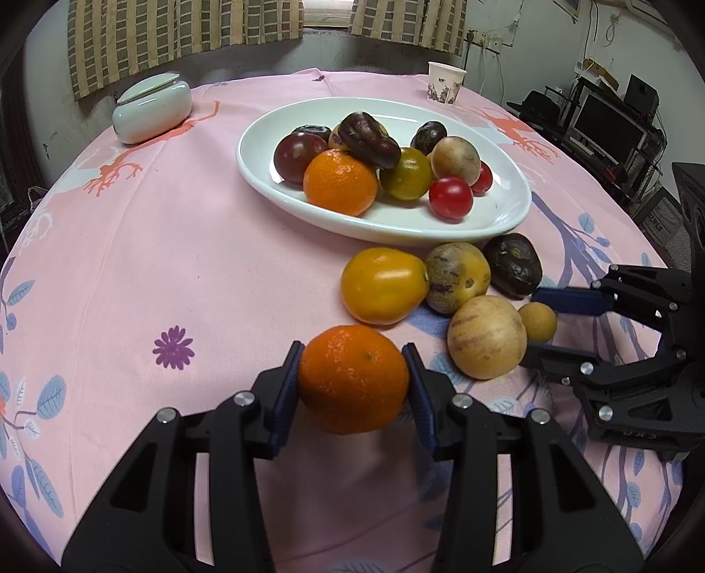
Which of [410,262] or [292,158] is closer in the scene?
[410,262]

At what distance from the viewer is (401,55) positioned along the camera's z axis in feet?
2.681

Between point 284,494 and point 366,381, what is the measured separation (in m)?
0.063

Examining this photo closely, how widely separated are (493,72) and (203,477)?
1.569 meters

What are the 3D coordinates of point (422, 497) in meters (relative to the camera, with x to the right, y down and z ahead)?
(0.030, 0.094, 0.086)

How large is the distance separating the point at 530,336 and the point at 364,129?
0.494 feet

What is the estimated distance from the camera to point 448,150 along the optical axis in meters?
0.172

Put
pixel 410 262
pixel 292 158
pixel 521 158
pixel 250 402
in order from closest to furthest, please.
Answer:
pixel 250 402 → pixel 410 262 → pixel 292 158 → pixel 521 158

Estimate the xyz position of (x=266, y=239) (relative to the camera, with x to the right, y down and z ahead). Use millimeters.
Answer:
(-55, -26, 167)

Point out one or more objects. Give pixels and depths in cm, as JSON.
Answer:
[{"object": "orange", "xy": [354, 379], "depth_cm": 8.8}]

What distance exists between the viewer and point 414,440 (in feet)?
0.339

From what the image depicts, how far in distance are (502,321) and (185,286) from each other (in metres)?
0.171

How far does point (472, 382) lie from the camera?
122mm

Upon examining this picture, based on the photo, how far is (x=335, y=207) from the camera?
156 mm

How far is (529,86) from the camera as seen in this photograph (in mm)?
947

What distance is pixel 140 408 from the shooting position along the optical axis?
9.2 centimetres

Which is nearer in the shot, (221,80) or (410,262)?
(410,262)

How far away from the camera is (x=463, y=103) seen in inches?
17.72
